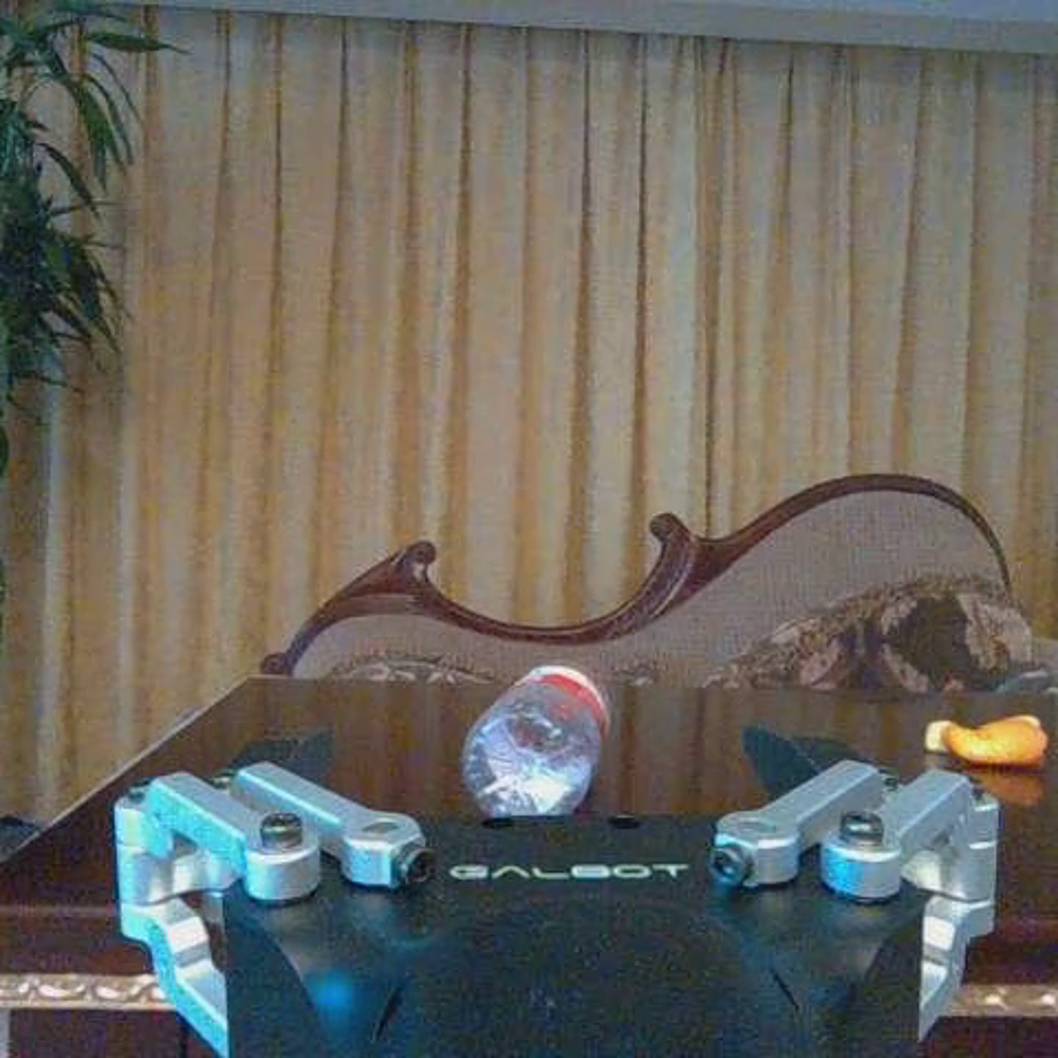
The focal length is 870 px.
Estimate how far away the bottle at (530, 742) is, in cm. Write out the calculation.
Real size ≈ 7.0 cm
Endpoints: (466, 742), (600, 742)
Size in the image = 600 − 466 = 134 px
Depth = focal length × real size ÷ size in the image = 870 × 7.0 ÷ 134 = 45.4 cm
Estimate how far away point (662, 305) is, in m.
2.471
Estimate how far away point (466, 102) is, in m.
2.471
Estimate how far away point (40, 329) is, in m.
2.034
